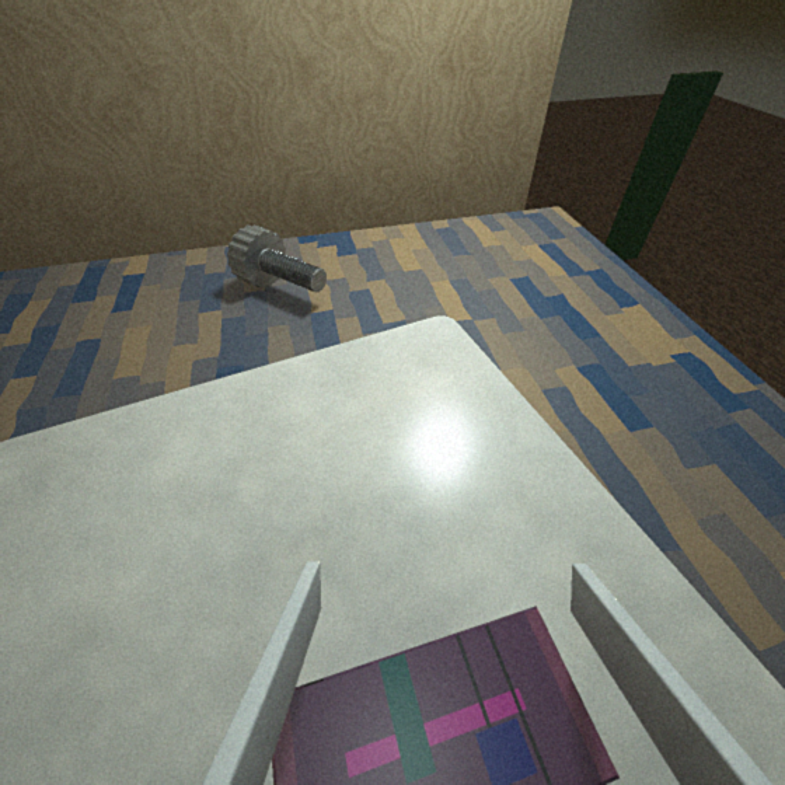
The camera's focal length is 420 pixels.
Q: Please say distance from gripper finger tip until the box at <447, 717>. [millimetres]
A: 30 mm.
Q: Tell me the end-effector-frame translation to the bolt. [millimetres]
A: Left by 128 mm / up by 137 mm / forward by 245 mm.
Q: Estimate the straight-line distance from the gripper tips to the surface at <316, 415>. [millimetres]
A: 175 mm.
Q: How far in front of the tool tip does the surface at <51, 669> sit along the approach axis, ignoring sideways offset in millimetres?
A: 54 mm.
